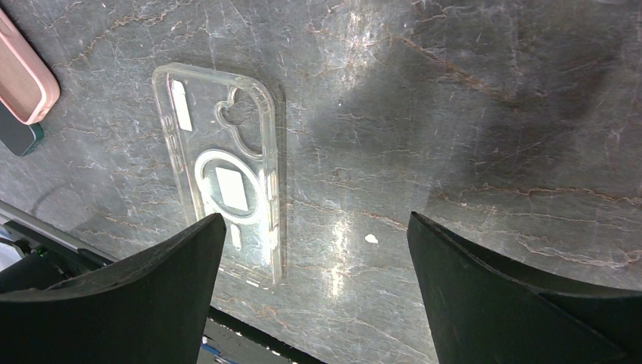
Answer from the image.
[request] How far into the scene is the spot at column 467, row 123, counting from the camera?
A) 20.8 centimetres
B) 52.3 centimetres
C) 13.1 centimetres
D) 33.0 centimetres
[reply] C
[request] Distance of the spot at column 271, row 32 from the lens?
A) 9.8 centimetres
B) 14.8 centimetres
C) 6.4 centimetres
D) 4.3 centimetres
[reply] B
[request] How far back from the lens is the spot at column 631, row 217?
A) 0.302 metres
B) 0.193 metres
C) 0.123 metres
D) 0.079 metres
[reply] C
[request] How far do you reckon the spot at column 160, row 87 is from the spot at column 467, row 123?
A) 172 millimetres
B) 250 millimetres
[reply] A
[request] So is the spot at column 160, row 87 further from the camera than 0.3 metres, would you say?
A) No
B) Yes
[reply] A
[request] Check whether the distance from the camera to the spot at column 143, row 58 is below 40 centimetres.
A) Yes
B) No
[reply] A
